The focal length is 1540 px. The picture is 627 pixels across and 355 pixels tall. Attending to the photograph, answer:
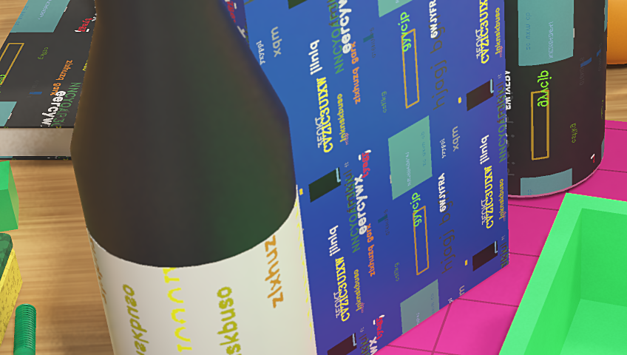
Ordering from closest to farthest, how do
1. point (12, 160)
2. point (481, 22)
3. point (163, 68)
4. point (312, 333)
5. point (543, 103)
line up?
point (163, 68) < point (312, 333) < point (481, 22) < point (543, 103) < point (12, 160)

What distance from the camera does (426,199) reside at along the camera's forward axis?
528mm

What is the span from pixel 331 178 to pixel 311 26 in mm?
57

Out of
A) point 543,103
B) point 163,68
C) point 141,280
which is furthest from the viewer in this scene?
point 543,103

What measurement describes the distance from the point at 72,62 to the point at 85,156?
297 mm

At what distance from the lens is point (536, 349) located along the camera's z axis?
49.1cm

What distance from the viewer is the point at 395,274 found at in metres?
0.533

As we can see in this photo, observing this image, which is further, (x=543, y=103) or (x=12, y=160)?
(x=12, y=160)

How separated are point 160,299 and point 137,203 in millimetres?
32

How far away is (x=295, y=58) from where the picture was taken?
458 mm

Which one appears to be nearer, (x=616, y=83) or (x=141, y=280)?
(x=141, y=280)

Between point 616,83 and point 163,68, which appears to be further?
point 616,83

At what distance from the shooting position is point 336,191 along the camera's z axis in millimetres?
494

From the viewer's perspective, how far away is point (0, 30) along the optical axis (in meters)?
0.761

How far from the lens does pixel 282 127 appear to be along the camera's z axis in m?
0.412

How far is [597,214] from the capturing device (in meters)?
0.529

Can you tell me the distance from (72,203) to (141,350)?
214 millimetres

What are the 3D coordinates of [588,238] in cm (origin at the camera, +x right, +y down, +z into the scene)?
(9.6, 2.1, 53.7)

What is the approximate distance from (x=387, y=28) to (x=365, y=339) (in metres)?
0.118

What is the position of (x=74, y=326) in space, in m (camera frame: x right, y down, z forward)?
(-0.089, 0.055, 0.572)

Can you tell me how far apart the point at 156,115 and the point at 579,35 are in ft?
0.751

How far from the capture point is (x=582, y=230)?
1.758ft

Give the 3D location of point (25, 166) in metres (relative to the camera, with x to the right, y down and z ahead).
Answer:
(-0.124, -0.005, 0.661)
